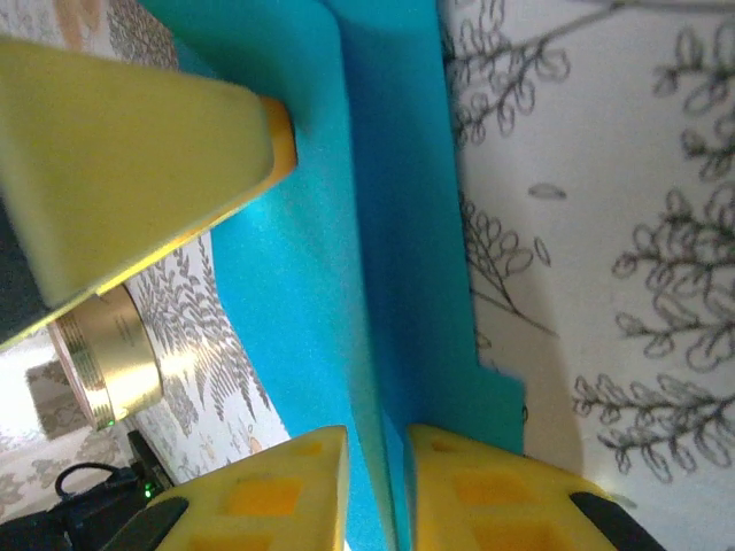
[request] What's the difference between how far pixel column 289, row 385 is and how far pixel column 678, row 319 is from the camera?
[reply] About 79 millimeters.
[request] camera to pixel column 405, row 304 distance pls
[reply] About 81 millimeters.
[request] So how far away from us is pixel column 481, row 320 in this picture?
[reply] About 72 millimeters.
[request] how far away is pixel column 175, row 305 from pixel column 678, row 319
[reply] About 201 millimeters.
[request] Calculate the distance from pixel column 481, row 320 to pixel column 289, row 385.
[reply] About 75 millimeters.
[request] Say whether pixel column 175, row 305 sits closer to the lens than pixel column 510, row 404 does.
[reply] No.
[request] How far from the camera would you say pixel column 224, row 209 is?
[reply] About 75 millimeters.
